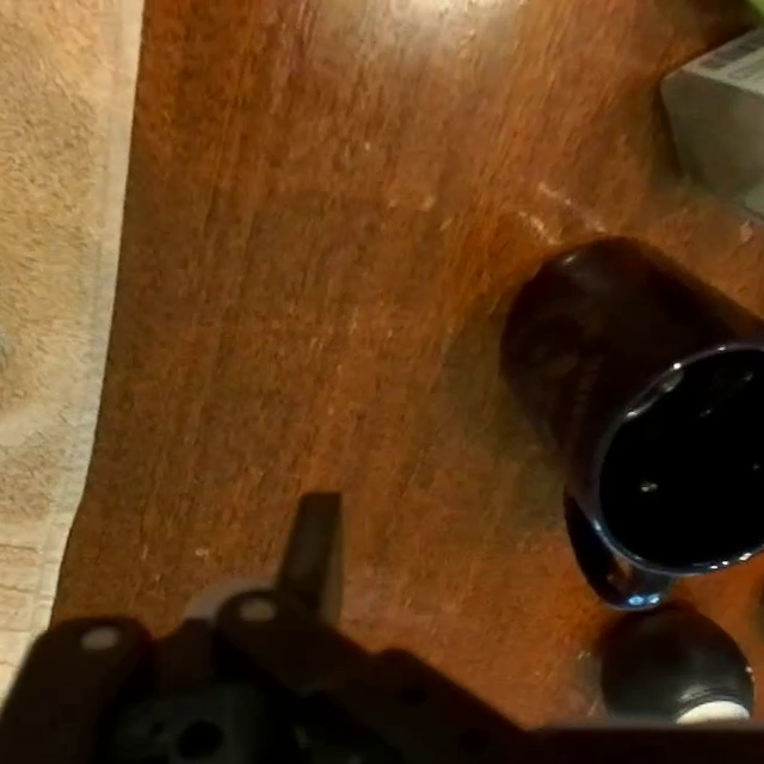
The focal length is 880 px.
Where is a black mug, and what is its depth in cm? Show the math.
Location: (681, 407)
Edges: (593, 244), (748, 558)
Size in pixels = √((748 - 593)² + (558 - 244)²) = 350 px
Actual size ≈ 12.0 cm
Depth = focal length · actual size / size in pixels = 880 · 12.0 / 350 = 30.2 cm
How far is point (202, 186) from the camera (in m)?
0.29
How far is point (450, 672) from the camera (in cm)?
41.7
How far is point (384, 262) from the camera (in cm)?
31.2
